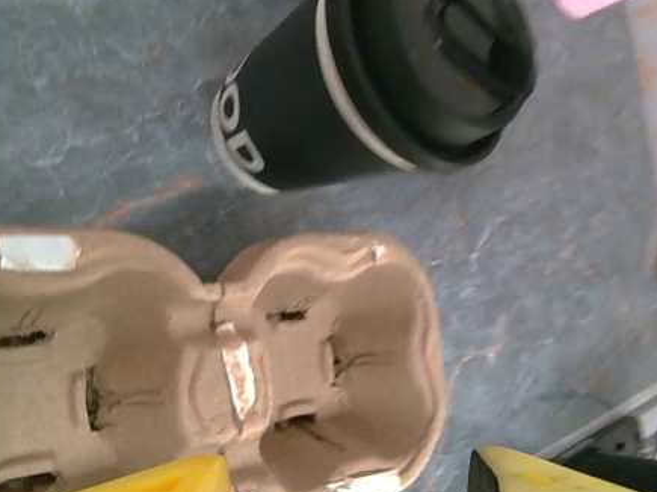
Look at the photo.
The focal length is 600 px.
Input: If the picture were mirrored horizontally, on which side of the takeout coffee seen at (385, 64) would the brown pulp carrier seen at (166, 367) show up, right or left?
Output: right
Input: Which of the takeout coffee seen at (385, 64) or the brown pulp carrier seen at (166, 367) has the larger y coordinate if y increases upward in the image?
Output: the takeout coffee
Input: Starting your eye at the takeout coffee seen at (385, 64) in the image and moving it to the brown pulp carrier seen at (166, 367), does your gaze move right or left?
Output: left
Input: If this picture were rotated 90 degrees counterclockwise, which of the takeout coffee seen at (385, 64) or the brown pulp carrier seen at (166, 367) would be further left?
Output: the takeout coffee
